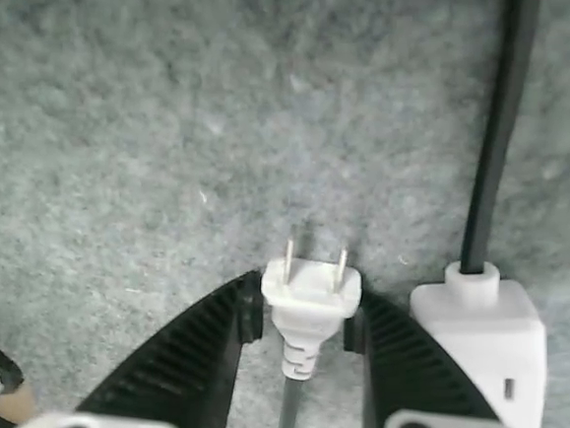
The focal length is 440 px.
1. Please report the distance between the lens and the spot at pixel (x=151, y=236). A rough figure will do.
That's 13 cm.
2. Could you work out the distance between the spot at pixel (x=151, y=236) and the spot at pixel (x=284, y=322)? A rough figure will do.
Just about 5 cm.
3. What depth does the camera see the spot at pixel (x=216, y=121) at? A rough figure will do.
That's 11 cm.
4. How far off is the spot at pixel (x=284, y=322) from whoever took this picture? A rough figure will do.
Around 12 cm.
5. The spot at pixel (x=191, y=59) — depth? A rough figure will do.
I'd say 10 cm.
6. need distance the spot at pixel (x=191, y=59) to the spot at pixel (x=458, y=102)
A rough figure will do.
Straight line: 6 cm.
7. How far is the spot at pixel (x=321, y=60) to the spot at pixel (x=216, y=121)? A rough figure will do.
I get 3 cm.
